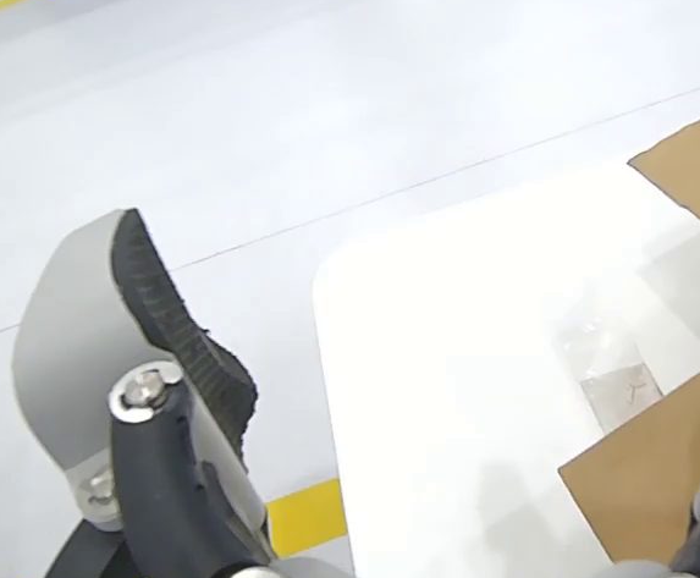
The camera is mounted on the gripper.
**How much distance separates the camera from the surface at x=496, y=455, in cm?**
37.1cm.

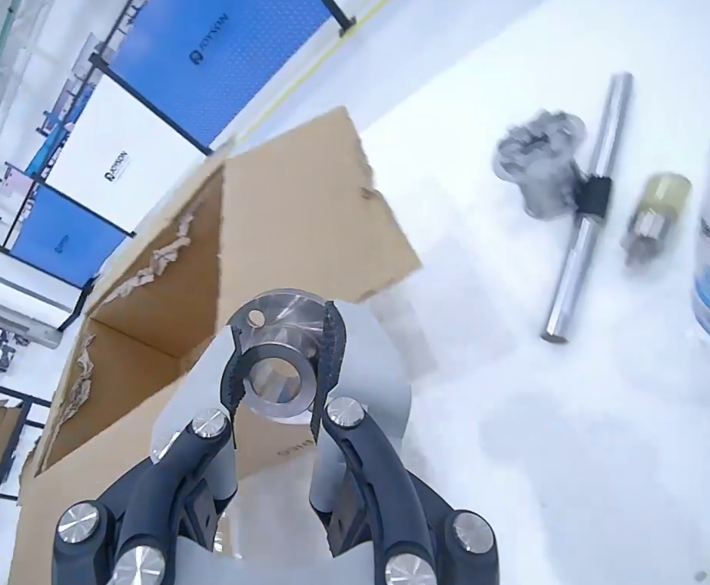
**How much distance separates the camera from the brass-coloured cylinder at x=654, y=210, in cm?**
24.0cm.

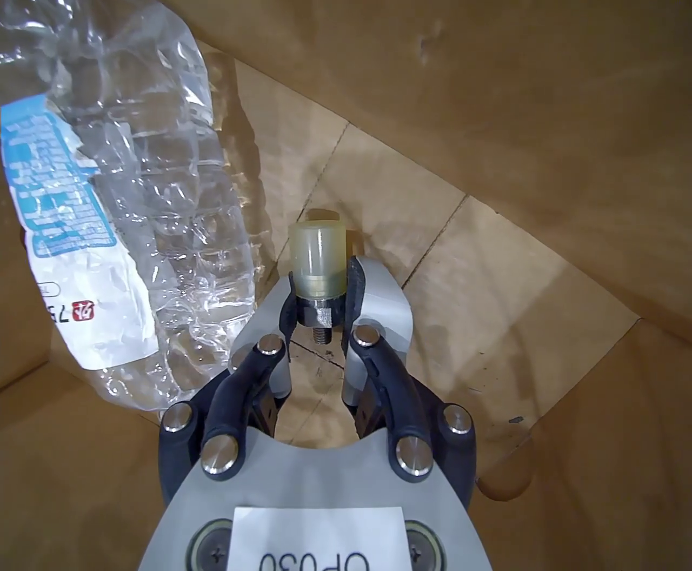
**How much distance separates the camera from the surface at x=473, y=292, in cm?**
48.8cm.

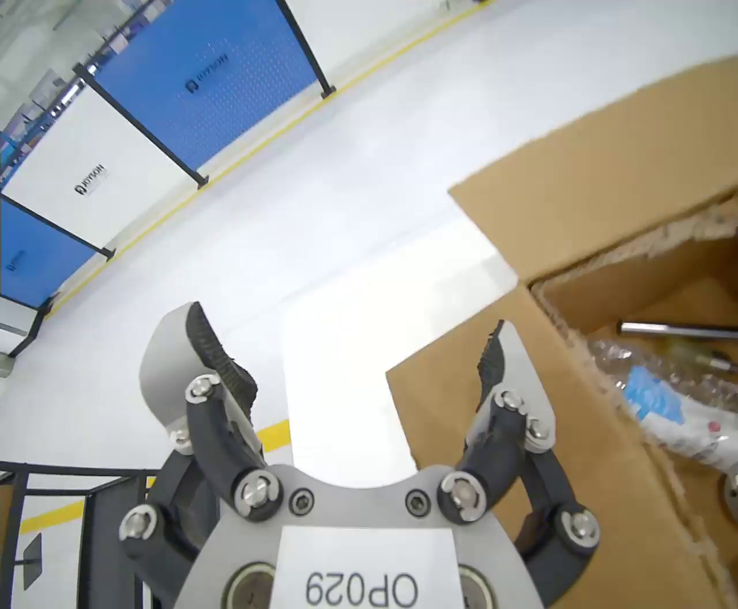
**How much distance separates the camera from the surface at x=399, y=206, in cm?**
135.9cm.

